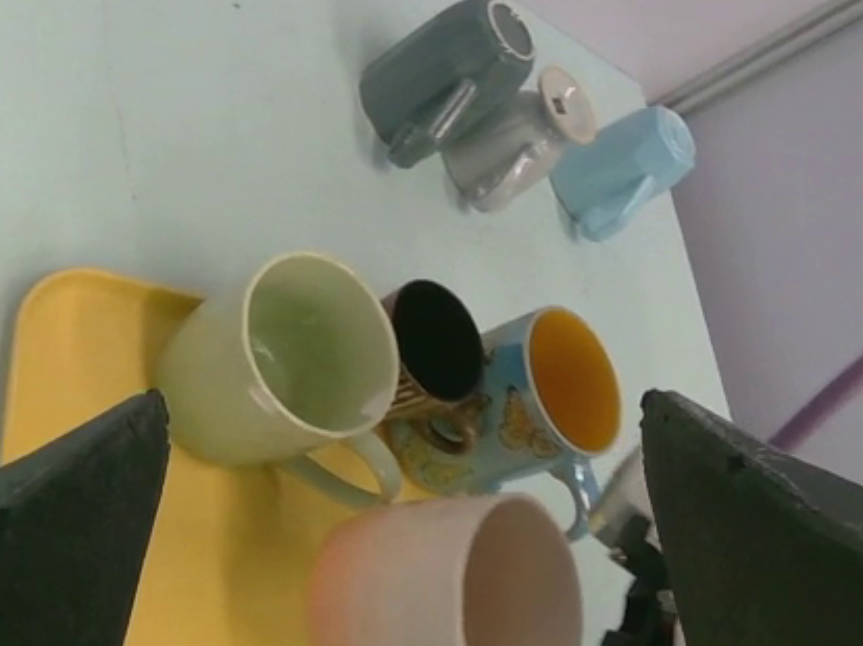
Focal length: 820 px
Operator: From the middle of the image, which direction, left or right, should a sideways sweep go so that it reaches the border having never met the mug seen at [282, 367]?
Robot: right
Operator: If you covered the left half of this photo with your hand, would most of the mug still be visible?
Robot: no
